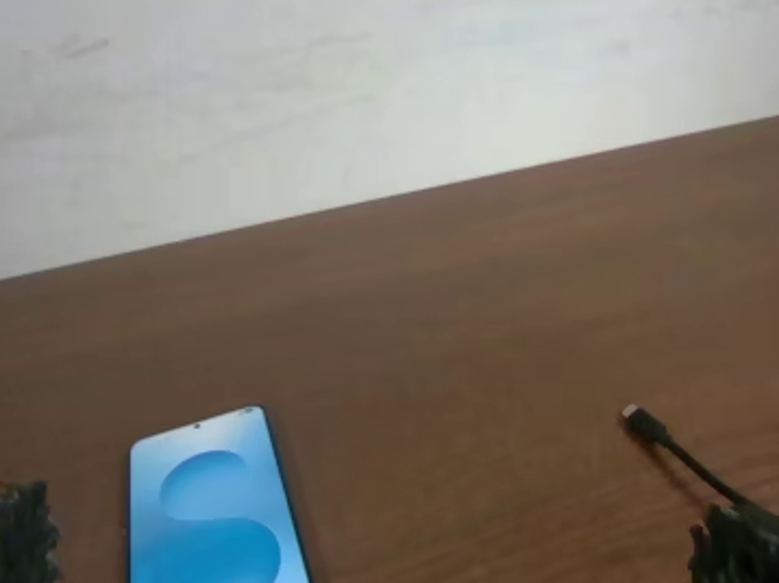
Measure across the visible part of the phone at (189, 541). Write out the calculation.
True size ≈ 8.0 cm
Edges: (129, 541), (299, 541)
Apparent size = 299 - 129 = 170 px
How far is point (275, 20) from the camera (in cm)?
56.2
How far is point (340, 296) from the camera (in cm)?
50.5
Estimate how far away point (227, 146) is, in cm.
59.9
